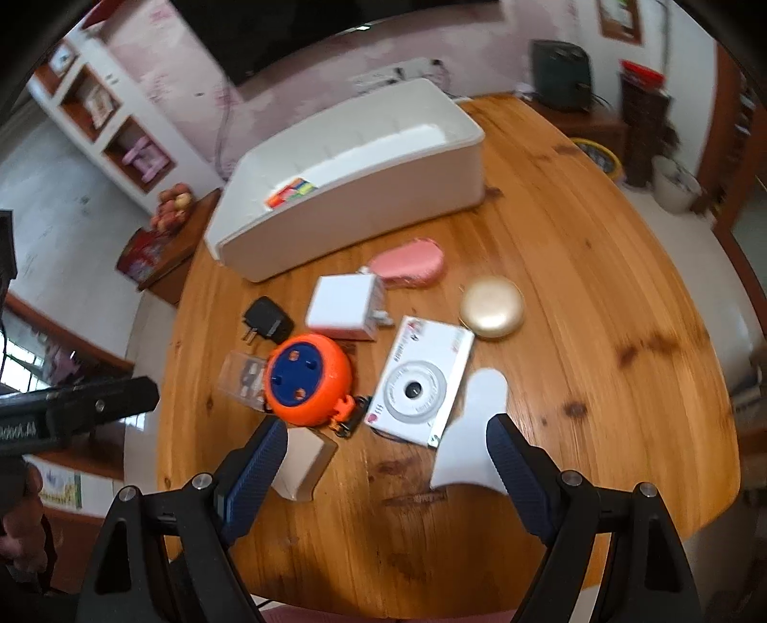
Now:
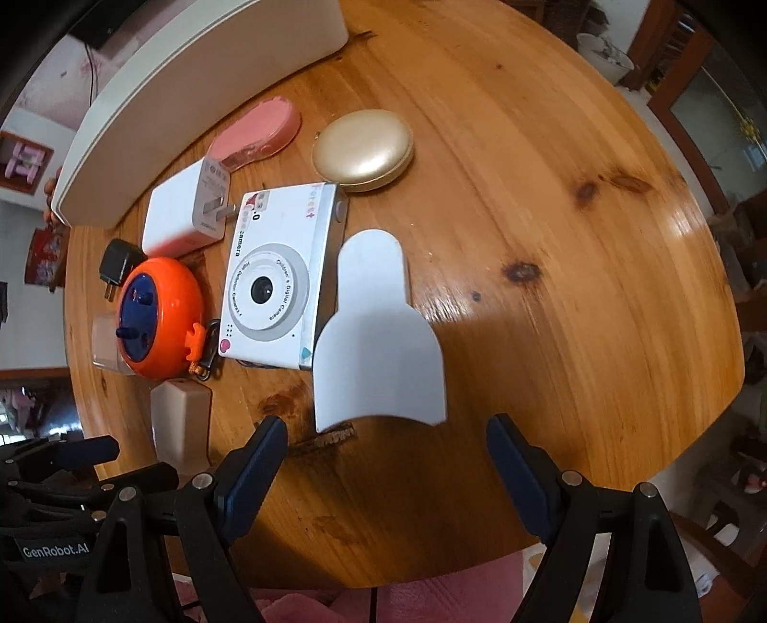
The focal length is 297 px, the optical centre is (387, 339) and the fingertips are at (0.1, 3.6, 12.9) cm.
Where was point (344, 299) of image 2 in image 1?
[468, 409]
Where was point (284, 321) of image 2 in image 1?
[426, 414]
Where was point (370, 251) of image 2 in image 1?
[489, 384]
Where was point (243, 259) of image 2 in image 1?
[402, 365]
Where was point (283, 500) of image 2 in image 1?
[369, 536]
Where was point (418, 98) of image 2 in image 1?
[530, 270]
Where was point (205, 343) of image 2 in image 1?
[351, 411]
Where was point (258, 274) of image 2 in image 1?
[412, 379]
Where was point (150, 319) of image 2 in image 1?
[311, 381]
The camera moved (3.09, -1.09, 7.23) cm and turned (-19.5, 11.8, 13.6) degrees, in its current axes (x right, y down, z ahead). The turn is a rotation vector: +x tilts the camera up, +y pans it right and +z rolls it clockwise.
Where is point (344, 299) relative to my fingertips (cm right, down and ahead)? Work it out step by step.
In image 1: (468, 409)
Lens distortion: too large to triangulate
Estimated depth: about 11.4 cm
Right of the camera = (x - centre x) * depth / focal length = (344 - 387) * 11.4 / 297 = -1.7 cm
Down from the camera = (y - centre y) * depth / focal length = (299 - 339) * 11.4 / 297 = -1.5 cm
From the fingertips = (right, down, depth) - fingertips = (-1.7, -1.5, 11.4) - (0.1, 3.6, 12.9) = (-1.8, -5.1, -1.5) cm
Would closing now pinch that exact spot? no
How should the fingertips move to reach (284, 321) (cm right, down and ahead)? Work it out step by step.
In image 1: (426, 414)
Lens distortion: too large to triangulate
Estimated depth: about 11.6 cm
Right of the camera: about -4.2 cm
Down from the camera: about -0.7 cm
From the fingertips = (right, down, depth) - fingertips = (-4.2, -0.7, 11.6) - (0.1, 3.6, 12.9) = (-4.3, -4.3, -1.3) cm
Would closing now pinch that exact spot? no
